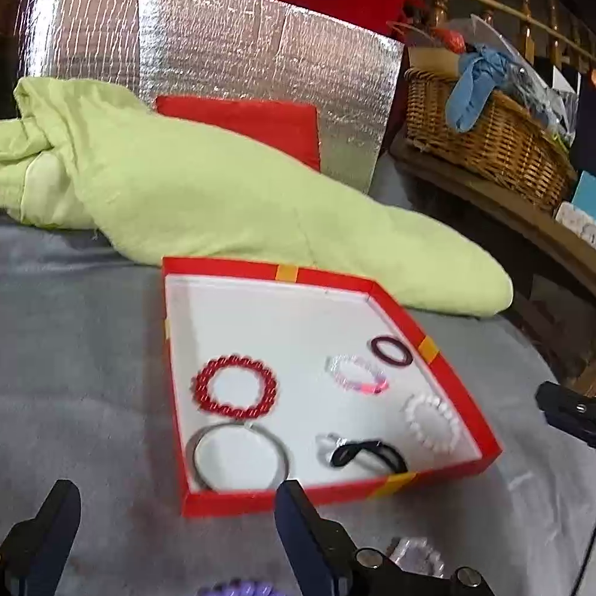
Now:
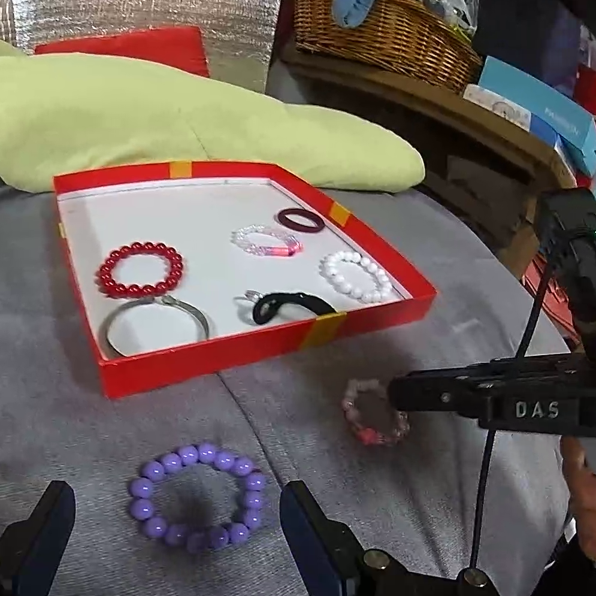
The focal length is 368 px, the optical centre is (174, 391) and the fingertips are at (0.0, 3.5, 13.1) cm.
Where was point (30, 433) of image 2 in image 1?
[104, 535]
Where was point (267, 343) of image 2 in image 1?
[339, 495]
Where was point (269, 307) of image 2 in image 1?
[347, 454]
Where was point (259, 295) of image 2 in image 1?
[341, 440]
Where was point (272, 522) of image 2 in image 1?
out of view
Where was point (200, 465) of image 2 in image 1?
out of view
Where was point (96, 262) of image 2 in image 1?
[193, 366]
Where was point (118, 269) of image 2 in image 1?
[214, 381]
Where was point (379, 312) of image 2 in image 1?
[445, 472]
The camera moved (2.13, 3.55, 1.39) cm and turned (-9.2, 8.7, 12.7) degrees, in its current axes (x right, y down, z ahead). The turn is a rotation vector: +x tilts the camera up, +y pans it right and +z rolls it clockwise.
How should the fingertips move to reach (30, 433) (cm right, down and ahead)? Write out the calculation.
Same point in image 1: (104, 535)
Lens distortion: too large to triangulate
Depth ≈ 17.4 cm
Right of the camera ≈ -7.2 cm
Down from the camera ≈ 2.1 cm
From the fingertips = (right, down, depth) − fingertips = (-7.2, 2.1, 17.4) − (0.0, 3.5, 13.1) = (-7.2, -1.4, 4.3) cm
Would the fingertips close on that exact spot? no
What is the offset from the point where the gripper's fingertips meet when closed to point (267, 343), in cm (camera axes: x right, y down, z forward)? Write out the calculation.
Same point in image 1: (339, 495)
Lens distortion: too large to triangulate
Depth ≈ 20.3 cm
Right of the camera ≈ 5.3 cm
Down from the camera ≈ -2.7 cm
From the fingertips = (right, down, depth) − fingertips = (5.3, -2.7, 20.3) − (0.0, 3.5, 13.1) = (5.3, -6.2, 7.2) cm
Would the fingertips close on that exact spot? no
